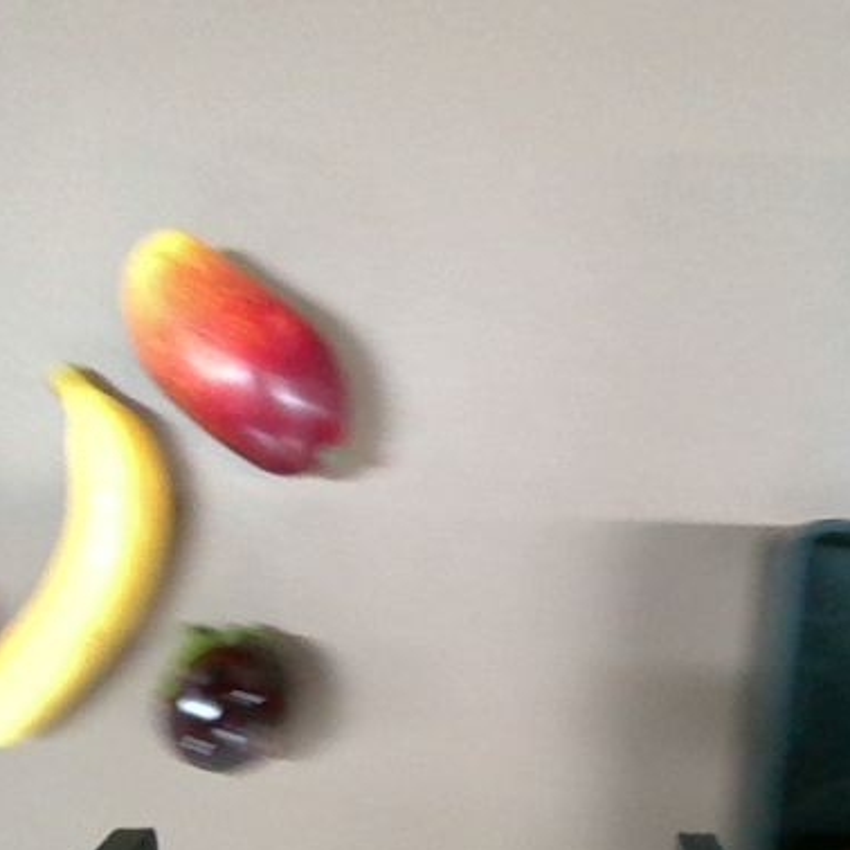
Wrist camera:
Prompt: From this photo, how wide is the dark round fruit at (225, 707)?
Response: 5.2 cm.

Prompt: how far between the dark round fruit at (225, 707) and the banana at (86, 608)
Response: 8.4 cm.

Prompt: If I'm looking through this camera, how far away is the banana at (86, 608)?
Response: 39.2 cm.

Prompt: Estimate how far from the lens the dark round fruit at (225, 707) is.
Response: 36.9 cm.

